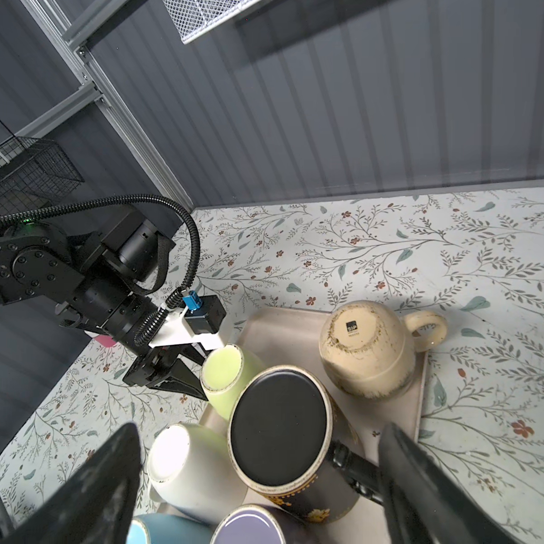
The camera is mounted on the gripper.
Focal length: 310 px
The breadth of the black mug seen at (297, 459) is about 0.094 meters.
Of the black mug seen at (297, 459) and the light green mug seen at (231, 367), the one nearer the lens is the black mug.
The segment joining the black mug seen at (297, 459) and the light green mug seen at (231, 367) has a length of 0.126 meters.
